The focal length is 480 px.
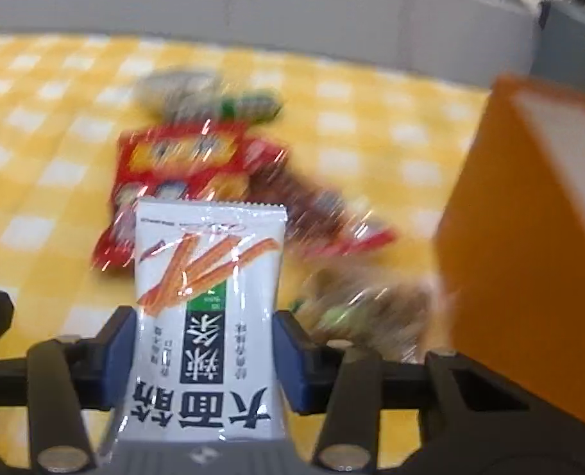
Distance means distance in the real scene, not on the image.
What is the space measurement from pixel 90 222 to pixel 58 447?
22.2cm

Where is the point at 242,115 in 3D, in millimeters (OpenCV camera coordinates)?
(-35, -88, 336)

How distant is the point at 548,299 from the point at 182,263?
0.130 metres

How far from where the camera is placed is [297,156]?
33.0 cm

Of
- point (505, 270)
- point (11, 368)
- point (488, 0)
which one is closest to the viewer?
point (11, 368)

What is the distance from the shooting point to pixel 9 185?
26.9 centimetres

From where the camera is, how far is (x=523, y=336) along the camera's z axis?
0.561 feet

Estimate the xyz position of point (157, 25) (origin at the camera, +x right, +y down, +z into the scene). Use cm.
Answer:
(-41.5, -67.8, 138.0)

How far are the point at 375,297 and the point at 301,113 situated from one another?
7.99 inches

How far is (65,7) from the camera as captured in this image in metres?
1.331

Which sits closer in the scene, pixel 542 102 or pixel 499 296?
pixel 499 296

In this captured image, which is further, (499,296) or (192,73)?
(192,73)

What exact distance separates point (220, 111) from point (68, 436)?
0.293 metres

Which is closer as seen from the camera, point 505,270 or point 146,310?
point 146,310

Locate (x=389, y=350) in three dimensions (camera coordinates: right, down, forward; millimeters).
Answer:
(42, 48, 199)

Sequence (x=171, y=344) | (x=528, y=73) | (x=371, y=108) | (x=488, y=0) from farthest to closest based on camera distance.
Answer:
(x=528, y=73), (x=488, y=0), (x=371, y=108), (x=171, y=344)

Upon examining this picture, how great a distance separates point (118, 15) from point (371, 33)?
0.810m

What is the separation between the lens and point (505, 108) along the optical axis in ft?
0.682

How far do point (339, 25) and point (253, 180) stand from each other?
1246 mm

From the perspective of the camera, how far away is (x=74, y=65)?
1.292 feet

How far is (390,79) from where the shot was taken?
17.40 inches

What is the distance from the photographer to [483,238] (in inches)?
8.79

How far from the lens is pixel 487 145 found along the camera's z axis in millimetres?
226
